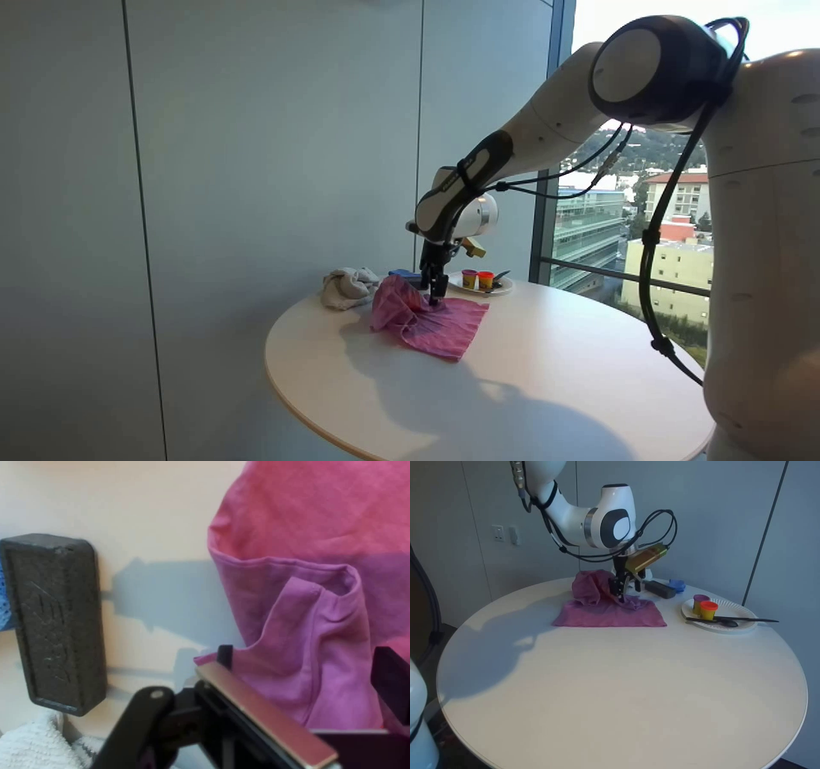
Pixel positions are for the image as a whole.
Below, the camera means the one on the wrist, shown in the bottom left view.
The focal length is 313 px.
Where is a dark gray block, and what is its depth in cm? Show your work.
Location: (56, 623)
Edges: (16, 632), (101, 616)
Span in the image = sqrt((101 - 16)^2 + (632 - 616)^2) = 86 px
Physical span: about 5.7 cm
Depth = focal length * physical span / span in the image = 313 * 5.7 / 86 = 20.7 cm
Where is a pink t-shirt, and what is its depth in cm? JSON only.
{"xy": [342, 632], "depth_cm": 16.6}
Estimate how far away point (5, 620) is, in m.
0.225
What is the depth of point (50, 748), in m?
0.255
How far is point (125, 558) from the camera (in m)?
0.208
